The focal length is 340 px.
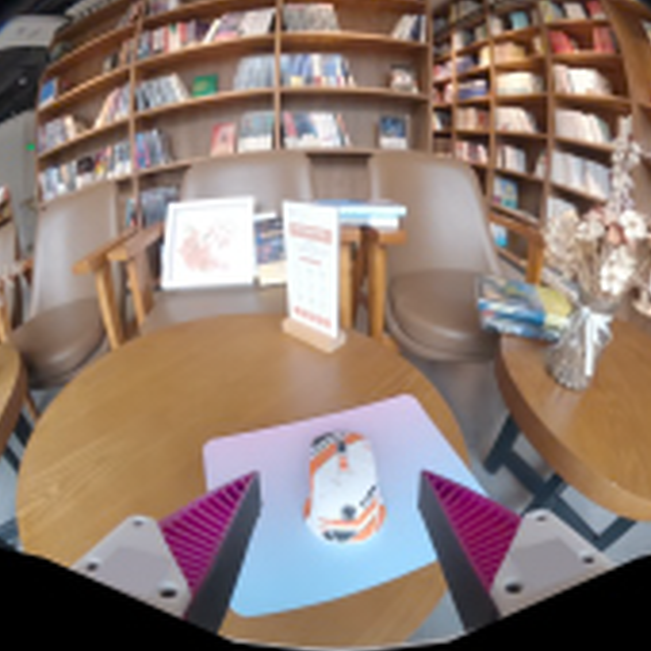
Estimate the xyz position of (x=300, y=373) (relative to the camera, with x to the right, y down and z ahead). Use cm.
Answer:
(-3.4, 6.5, 45.7)

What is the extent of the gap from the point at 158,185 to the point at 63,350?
1542 millimetres

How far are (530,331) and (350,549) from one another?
49.5 centimetres

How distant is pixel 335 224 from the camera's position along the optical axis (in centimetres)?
41.7

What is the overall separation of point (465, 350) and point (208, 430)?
607mm

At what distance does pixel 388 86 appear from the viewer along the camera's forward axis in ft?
5.560

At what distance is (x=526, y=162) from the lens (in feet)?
7.230

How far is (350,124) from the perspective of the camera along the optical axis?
1809 millimetres

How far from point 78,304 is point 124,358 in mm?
701

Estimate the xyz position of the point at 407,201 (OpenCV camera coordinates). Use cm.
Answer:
(26.9, -42.0, 104.5)

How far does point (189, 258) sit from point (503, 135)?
9.009 feet

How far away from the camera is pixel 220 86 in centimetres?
159.8

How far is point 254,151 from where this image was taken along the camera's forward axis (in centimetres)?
163.1

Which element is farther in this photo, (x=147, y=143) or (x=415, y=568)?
(x=147, y=143)

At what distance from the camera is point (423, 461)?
322 mm

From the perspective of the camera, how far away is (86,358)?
2.439 feet

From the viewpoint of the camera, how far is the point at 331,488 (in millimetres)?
259

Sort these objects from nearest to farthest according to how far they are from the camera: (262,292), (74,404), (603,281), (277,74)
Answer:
(603,281) < (74,404) < (262,292) < (277,74)

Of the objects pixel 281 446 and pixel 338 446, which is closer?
pixel 338 446

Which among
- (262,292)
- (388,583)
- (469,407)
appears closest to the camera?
(388,583)

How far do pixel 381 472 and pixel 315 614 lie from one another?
0.527 feet

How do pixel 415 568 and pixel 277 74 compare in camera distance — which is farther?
pixel 277 74

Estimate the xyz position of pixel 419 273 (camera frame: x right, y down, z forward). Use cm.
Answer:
(30.4, -17.2, 105.8)
